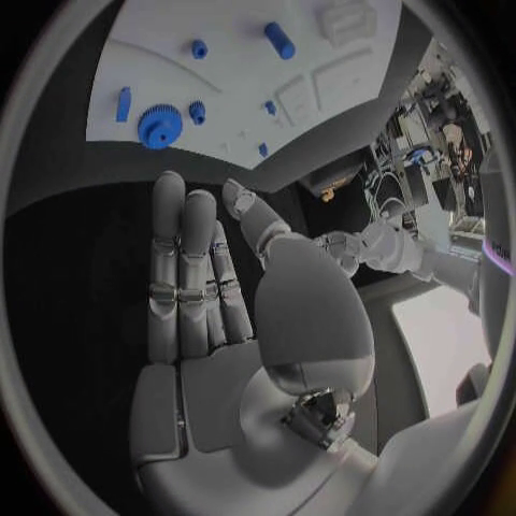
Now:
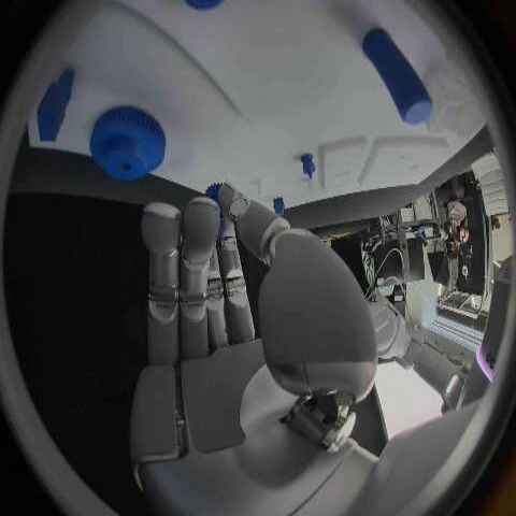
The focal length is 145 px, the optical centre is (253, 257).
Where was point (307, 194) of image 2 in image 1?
[283, 134]
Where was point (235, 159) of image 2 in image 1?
[223, 120]
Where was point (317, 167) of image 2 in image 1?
[277, 107]
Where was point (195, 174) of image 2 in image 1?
[198, 139]
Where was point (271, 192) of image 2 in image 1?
[254, 140]
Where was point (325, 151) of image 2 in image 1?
[278, 94]
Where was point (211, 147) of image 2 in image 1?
[207, 116]
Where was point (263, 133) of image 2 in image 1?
[236, 98]
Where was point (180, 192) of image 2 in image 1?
[188, 159]
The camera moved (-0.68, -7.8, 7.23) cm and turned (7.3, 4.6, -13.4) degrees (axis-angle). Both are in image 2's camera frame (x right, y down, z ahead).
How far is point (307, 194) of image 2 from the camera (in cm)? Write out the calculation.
Match in image 1: (283, 134)
Lens distortion: too large to triangulate
Depth by eye ≈ 24.6 cm
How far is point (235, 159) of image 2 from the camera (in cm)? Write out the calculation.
Match in image 1: (223, 120)
Lens distortion: too large to triangulate
Depth by eye ≈ 13.8 cm
